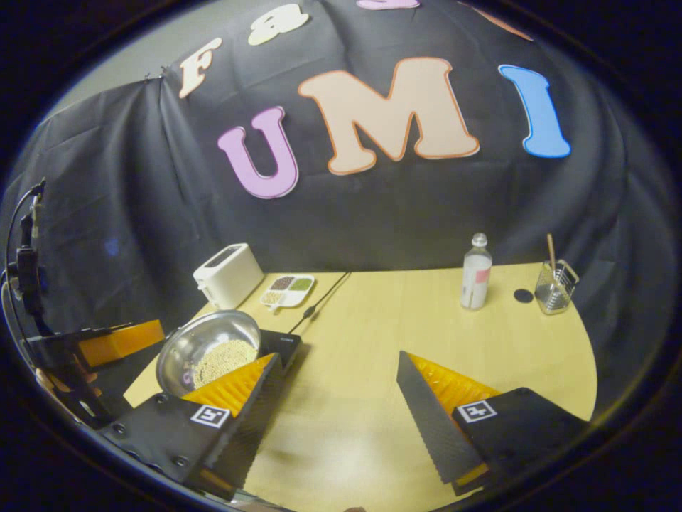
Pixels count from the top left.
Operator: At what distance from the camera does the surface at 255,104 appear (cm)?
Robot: 47.8 centimeters
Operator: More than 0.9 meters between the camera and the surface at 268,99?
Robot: No
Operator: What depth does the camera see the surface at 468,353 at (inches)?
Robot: 14.0 inches
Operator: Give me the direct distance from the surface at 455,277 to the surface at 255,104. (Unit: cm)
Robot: 79.1 centimeters
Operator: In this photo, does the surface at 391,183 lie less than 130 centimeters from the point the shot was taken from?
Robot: Yes
